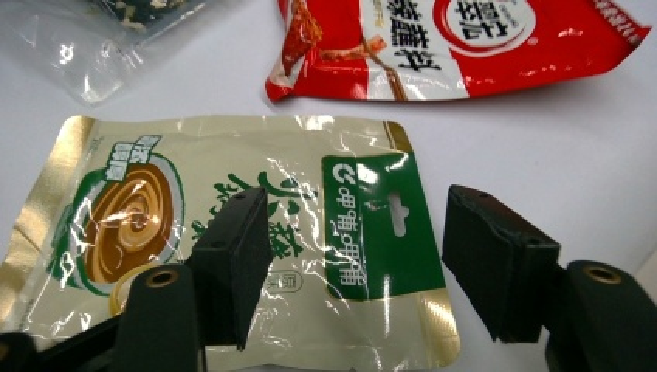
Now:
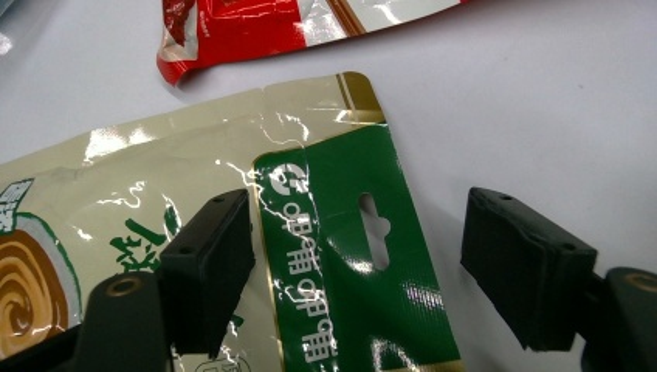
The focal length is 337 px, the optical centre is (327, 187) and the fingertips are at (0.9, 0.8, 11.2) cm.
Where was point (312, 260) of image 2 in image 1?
[353, 224]
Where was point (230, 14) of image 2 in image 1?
[324, 68]
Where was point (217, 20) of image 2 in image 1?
[315, 69]
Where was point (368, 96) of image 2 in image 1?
[403, 137]
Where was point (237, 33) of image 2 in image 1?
[325, 80]
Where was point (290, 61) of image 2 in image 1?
[352, 105]
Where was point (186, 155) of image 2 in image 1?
[276, 144]
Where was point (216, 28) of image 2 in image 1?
[312, 73]
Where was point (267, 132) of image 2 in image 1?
[333, 143]
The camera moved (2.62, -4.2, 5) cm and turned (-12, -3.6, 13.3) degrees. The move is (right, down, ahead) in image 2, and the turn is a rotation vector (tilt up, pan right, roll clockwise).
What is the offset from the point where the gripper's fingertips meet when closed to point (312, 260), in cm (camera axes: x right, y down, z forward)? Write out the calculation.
Match in image 1: (353, 224)
Lens distortion: small
Without the rotation = (353, 224) rotated by (12, 3.6, -13.3) degrees = (374, 144)
Shift in y = 144 - 260 = -116 px
Pixels from centre = 144 - 187 = -43 px
Depth = (focal length * move down - pixels from centre * move ahead) / shift = (337 * (-4.2) - (-43) * 5) / (-116) = (-1415.4 - (-215)) / (-116) = -1200.4 / (-116) = 10.3 cm
Right of the camera = (x - centre x) * depth / focal length = (312 - 327) * 10.3 / 337 = -0.5 cm
Down from the camera = (y - centre y) * depth / focal length = (260 - 187) * 10.3 / 337 = 2.2 cm
From the fingertips = (right, down, depth) - fingertips = (-0.5, 2.2, 10.3) - (0.9, 0.8, 11.2) = (-1.4, 1.4, -0.9) cm
Between the fingers? maybe
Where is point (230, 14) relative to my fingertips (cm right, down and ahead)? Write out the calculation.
Match in image 1: (324, 68)
Lens distortion: small
Without the rotation = (324, 68) rotated by (12, 3.6, -13.3) degrees = (307, -16)
Shift in x = 307 - 230 = 77 px
Pixels from centre = 307 - 327 = -20 px
Depth = (focal length * move right - pixels from centre * move ahead) / shift = (337 * 2.62 - (-20) * 5) / 77 = (882.94 - (-100)) / 77 = 982.94 / 77 = 12.8 cm
Right of the camera = (x - centre x) * depth / focal length = (230 - 327) * 12.8 / 337 = -3.7 cm
Down from the camera = (y - centre y) * depth / focal length = (14 - 187) * 12.8 / 337 = -6.6 cm
From the fingertips = (right, down, depth) - fingertips = (-3.7, -6.6, 12.8) - (0.9, 0.8, 11.2) = (-4.6, -7.4, 1.6) cm
Between the fingers? no
